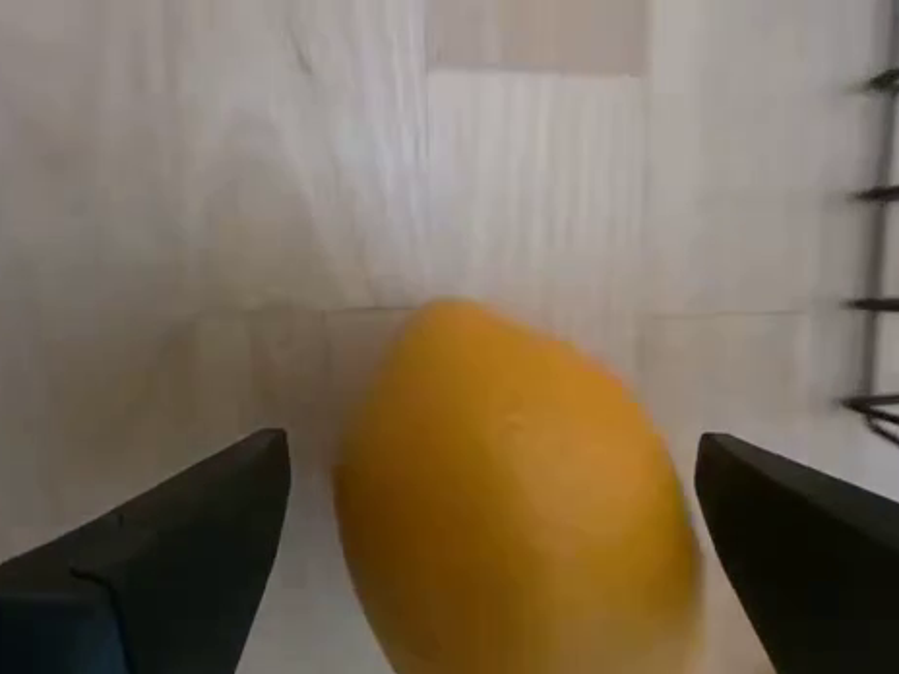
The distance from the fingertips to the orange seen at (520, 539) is 1.1 inches.
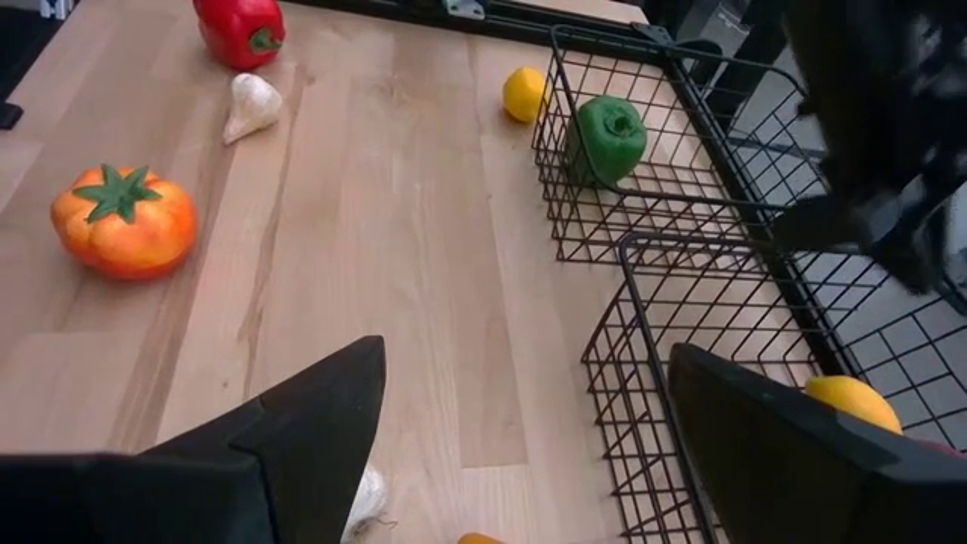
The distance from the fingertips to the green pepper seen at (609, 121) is 16.5 inches.
